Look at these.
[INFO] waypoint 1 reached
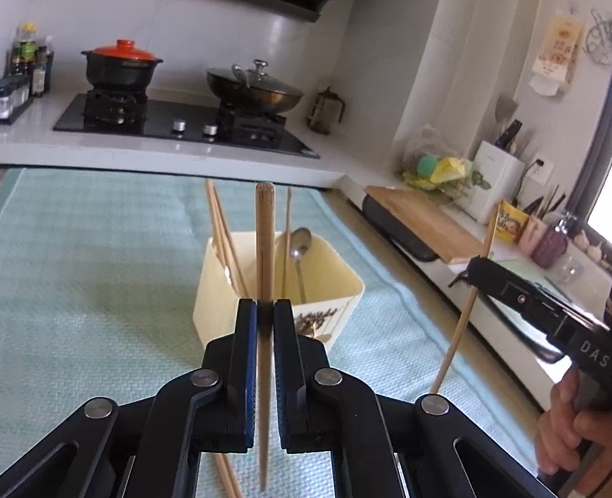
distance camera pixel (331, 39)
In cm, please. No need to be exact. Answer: 127
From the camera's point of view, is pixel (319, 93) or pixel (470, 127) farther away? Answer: pixel (319, 93)
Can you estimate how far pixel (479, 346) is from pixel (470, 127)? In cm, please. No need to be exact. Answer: 76
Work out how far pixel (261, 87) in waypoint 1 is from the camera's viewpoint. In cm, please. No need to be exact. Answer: 88
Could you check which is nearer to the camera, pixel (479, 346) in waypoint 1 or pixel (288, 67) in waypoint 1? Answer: pixel (479, 346) in waypoint 1
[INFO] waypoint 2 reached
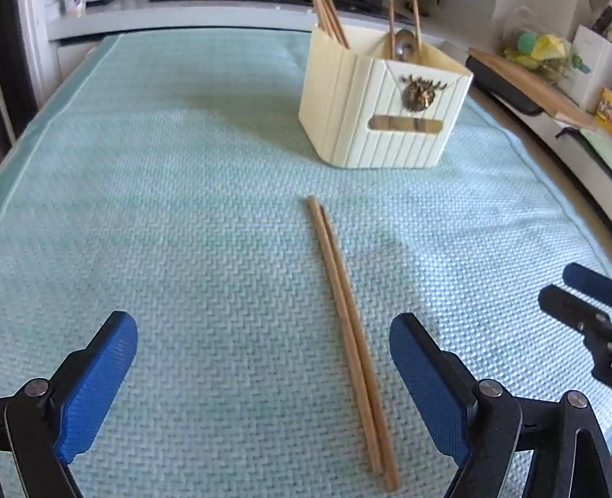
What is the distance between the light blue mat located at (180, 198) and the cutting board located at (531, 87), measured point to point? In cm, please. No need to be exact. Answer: 74
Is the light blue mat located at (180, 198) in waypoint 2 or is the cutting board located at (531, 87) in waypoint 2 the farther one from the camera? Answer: cutting board
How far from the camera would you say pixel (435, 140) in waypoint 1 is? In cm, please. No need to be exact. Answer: 108
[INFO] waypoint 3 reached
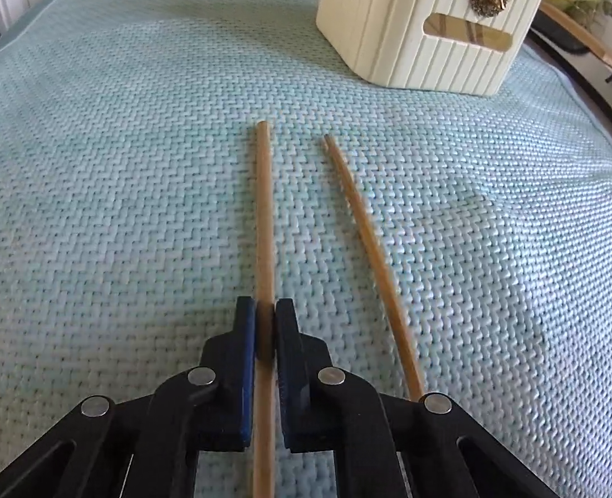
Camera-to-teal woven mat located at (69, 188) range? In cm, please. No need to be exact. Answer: 14
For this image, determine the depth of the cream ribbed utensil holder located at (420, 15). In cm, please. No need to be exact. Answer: 18
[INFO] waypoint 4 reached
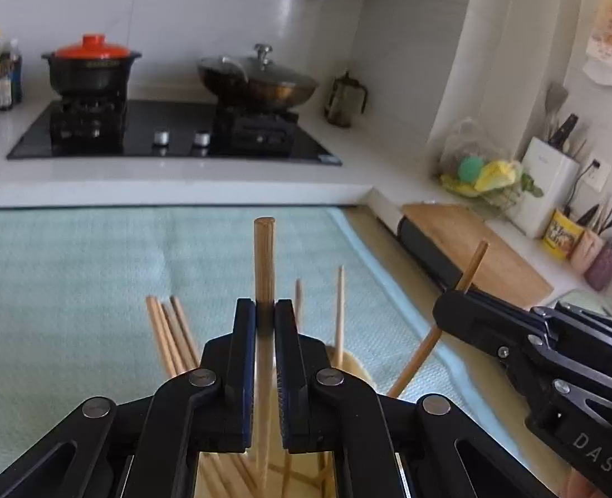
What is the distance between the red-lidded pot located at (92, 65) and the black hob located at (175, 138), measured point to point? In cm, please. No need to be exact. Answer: 26
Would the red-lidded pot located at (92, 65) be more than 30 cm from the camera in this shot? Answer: yep
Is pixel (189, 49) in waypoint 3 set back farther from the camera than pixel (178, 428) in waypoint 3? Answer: yep
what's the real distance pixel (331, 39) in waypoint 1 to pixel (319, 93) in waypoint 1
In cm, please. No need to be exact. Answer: 25
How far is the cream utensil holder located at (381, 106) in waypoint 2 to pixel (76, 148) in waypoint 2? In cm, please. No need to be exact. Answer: 33
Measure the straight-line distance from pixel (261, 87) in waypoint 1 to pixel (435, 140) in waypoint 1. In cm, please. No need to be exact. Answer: 61
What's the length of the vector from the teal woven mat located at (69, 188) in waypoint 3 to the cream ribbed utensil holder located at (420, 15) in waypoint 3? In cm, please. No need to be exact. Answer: 23
